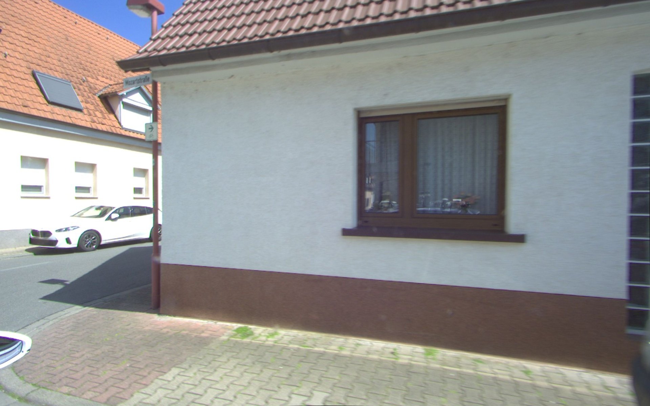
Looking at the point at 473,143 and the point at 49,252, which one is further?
the point at 49,252

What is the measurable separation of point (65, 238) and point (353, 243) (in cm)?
1022

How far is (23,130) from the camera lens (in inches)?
426

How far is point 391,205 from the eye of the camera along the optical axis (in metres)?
3.95

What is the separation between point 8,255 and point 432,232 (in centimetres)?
1184

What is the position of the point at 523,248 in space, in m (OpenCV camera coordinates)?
(1.90, 0.36, 3.18)

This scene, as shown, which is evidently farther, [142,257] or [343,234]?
[142,257]

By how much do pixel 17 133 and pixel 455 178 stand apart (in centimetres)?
1359

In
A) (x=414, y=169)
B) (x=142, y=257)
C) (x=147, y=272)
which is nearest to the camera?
(x=414, y=169)

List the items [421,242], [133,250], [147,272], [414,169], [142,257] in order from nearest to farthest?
[421,242]
[414,169]
[147,272]
[142,257]
[133,250]

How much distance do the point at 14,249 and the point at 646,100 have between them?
14.8 m

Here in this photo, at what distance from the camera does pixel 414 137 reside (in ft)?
12.1

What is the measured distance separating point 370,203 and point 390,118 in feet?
3.36

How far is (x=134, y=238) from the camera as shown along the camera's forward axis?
12.1 m

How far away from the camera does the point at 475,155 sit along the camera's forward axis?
3842 millimetres

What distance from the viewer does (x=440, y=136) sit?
3880mm

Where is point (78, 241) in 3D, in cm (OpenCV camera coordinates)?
(-758, 94, 1021)

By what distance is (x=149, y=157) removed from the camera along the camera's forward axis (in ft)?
51.5

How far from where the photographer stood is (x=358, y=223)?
12.6 ft

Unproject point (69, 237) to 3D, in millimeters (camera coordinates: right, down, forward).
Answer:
(-7631, 802, 9903)

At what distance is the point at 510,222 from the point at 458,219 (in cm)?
48

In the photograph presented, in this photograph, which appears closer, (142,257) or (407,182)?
(407,182)

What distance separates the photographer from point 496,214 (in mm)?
3720
